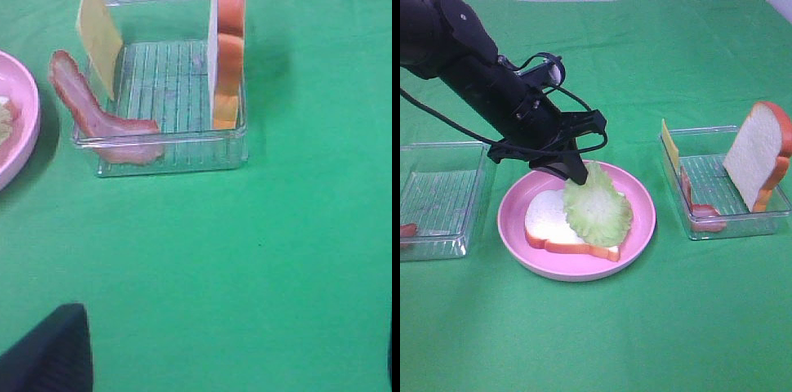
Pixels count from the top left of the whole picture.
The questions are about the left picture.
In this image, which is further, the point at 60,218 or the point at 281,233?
the point at 60,218

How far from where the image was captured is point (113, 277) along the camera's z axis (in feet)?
1.349

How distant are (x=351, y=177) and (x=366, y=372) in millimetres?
156

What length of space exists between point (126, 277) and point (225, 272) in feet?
0.232

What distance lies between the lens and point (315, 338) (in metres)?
0.366

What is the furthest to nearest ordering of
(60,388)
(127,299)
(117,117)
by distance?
(117,117), (127,299), (60,388)

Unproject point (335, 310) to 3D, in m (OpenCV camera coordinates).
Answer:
(0.093, 0.076, 0.376)

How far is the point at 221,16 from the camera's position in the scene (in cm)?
40.2

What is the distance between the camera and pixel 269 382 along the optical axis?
13.88 inches

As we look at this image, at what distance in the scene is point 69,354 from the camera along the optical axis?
4.19 inches

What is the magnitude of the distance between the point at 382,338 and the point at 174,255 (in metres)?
0.153

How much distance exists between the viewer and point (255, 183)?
0.449m

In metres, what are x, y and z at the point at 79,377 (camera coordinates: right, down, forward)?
(-0.022, 0.035, 0.112)

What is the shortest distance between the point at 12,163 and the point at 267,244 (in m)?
0.207

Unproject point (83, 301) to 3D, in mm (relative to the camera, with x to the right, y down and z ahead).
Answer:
(-78, 72, 402)

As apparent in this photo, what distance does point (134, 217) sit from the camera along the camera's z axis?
44.2 cm

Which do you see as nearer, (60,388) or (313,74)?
(60,388)

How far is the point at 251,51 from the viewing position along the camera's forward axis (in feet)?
1.807

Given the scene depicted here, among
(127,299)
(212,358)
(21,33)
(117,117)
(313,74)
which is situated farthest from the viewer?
(21,33)

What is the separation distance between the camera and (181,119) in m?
0.501

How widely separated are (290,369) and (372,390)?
50 mm

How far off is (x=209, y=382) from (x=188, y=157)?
0.582ft

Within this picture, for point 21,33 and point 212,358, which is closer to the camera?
point 212,358
